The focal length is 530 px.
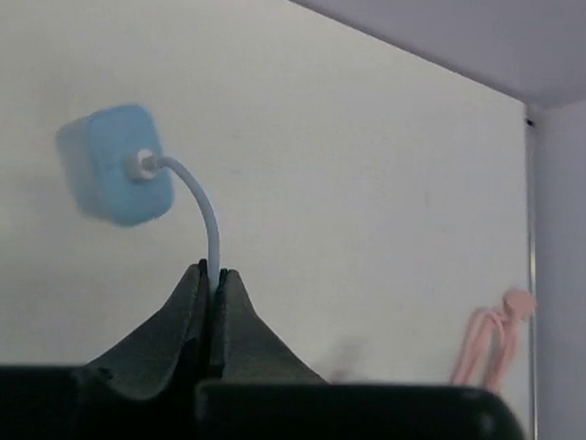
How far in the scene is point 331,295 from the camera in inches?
20.91

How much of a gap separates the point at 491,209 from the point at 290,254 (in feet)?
1.19

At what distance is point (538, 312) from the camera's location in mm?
863

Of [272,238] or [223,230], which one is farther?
[272,238]

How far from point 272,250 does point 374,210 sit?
0.484ft

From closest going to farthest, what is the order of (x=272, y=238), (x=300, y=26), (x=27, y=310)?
(x=27, y=310)
(x=272, y=238)
(x=300, y=26)

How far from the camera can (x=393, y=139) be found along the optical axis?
1.990 feet

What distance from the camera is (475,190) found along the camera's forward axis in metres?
0.71

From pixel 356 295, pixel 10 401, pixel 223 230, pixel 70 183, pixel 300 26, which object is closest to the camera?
pixel 10 401

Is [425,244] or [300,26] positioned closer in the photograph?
[300,26]

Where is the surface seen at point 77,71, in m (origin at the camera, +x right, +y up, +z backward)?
(-0.158, 0.109, -0.370)

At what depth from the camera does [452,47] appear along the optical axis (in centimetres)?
62.2

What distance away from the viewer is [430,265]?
0.64 meters

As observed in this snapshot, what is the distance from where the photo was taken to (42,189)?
350 mm

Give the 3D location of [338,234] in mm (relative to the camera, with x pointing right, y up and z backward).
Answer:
(45, -15, -541)

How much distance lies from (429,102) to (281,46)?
0.23m

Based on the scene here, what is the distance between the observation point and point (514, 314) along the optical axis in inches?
29.19

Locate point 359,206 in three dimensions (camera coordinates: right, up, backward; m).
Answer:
(0.069, 0.014, -0.564)

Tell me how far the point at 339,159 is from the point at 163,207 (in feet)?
0.69

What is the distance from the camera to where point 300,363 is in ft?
0.27

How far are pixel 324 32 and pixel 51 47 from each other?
0.924ft

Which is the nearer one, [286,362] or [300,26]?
[286,362]

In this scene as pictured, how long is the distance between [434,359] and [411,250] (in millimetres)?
134
